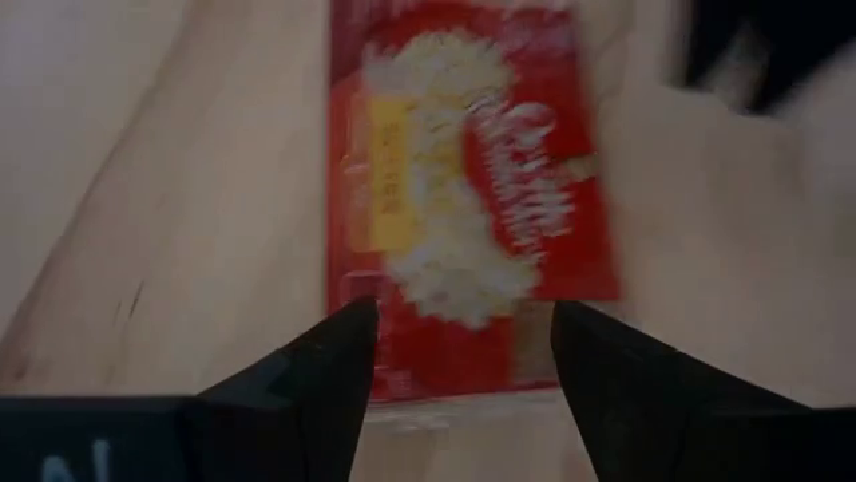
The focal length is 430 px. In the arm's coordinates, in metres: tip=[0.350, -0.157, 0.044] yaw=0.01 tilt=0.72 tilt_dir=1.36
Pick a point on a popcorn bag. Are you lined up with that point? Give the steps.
Popcorn bag: at (468, 238)
Going straight down, the gripper lands at: (444, 338)
Error right in the image ≈ 0.007 m
Error up in the image ≈ 0.032 m
Image right, in the arm's axes = (cos(yaw), sin(yaw)) = (cos(0.01), sin(0.01)) = (1.000, 0.010)
Image up, in the arm's axes = (-sin(yaw), cos(yaw)) = (-0.010, 1.000)
Move = error right × image right + error up × image up = 0.007 × (1.000, 0.010) + 0.032 × (-0.010, 1.000) = (0.007, 0.032) m
New position = tip + move = (0.350, -0.157) + (0.007, 0.032) = (0.357, -0.125) m
Length of the move = √(0.007² + 0.032²) = 0.033 m
Lined up (within 0.02 m)? 0.033 ≥ 0.02, so no
